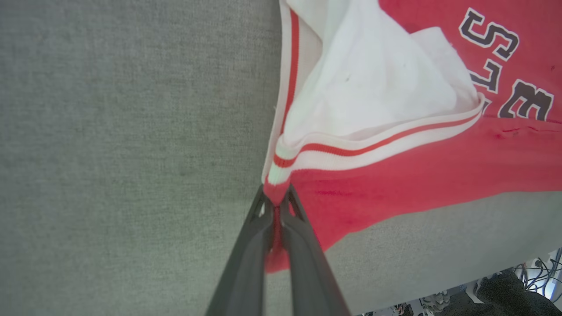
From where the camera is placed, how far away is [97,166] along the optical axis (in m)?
0.106

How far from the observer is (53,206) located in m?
0.105

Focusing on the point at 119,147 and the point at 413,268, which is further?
the point at 413,268

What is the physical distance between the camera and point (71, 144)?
0.101 metres

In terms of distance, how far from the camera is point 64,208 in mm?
106

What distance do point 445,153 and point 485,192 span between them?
7.3 cm

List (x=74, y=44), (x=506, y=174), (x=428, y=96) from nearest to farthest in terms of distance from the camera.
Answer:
(x=74, y=44) → (x=428, y=96) → (x=506, y=174)

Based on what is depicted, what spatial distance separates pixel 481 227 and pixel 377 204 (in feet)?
0.470

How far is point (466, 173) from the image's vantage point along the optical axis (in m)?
0.168

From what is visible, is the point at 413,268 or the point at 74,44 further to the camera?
the point at 413,268

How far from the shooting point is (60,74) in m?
0.095

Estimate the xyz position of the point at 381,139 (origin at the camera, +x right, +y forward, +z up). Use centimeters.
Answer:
(6.2, 13.1, 0.7)

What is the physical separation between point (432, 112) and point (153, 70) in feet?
0.535

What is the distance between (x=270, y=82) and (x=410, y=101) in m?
0.084

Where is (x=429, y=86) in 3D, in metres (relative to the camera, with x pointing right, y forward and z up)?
(0.089, 0.127, 0.039)

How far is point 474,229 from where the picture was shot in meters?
0.200

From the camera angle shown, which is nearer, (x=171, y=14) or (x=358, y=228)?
(x=171, y=14)

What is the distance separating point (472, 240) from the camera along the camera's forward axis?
207 mm

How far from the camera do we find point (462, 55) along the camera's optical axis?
5.41 inches

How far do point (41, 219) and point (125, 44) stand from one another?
100mm

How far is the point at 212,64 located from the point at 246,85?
0.020m

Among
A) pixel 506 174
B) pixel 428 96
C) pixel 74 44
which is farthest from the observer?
pixel 506 174

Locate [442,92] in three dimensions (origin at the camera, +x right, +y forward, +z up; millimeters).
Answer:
(101, 131, 37)
